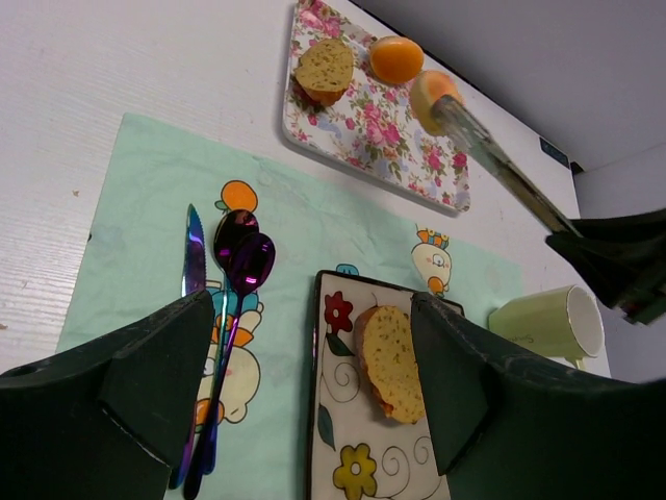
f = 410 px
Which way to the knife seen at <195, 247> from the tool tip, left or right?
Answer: left
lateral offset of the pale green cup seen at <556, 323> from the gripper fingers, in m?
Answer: 0.263 to the right
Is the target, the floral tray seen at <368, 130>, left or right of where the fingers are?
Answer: right
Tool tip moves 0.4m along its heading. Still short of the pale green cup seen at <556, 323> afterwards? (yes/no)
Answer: No
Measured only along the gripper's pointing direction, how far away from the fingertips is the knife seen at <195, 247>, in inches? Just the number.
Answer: 5.4
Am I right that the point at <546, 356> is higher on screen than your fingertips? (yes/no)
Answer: No
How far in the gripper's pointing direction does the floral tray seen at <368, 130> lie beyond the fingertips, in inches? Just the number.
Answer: 14.0
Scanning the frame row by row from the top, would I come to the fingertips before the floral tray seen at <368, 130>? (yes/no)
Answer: No
